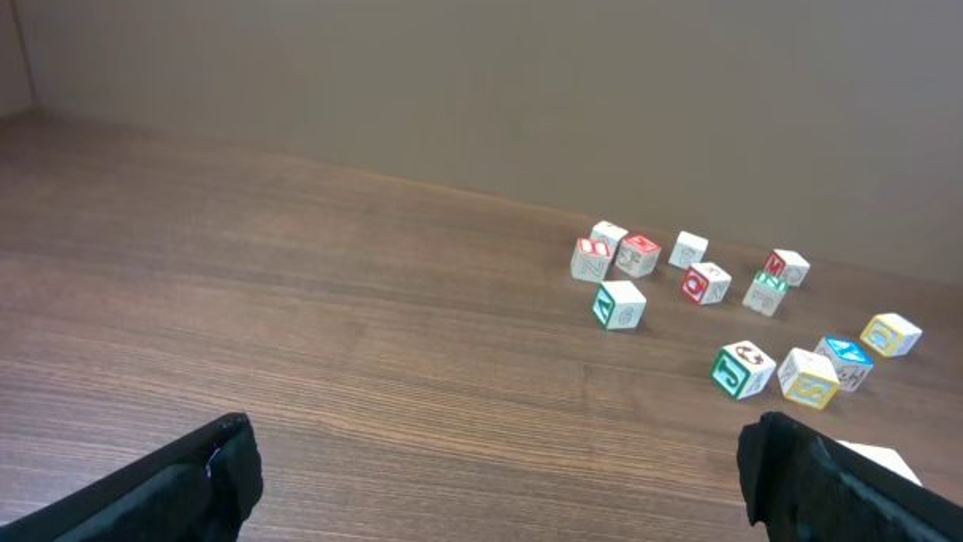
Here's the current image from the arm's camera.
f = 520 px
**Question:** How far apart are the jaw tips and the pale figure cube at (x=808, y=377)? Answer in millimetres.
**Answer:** 371 mm

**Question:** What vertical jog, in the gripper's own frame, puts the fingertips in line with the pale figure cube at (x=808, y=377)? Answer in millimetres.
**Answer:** 178 mm down

